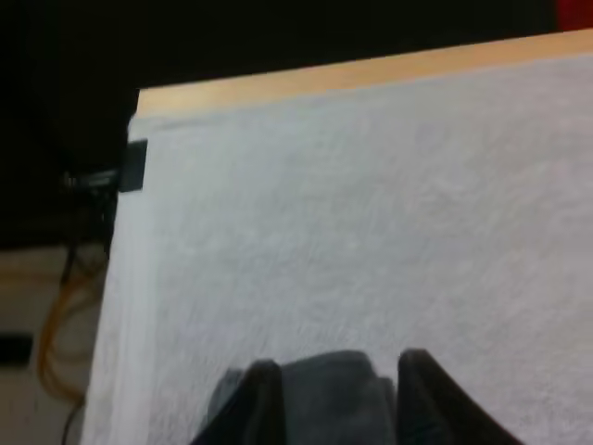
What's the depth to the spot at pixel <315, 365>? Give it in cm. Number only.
39.7
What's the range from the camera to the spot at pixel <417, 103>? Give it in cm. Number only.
61.4
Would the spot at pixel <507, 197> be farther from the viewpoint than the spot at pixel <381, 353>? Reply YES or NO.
YES
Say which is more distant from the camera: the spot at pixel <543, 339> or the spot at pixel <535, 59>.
spot at pixel <535, 59>
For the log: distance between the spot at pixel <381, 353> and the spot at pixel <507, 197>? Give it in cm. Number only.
19.4
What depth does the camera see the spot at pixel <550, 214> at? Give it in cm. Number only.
50.7
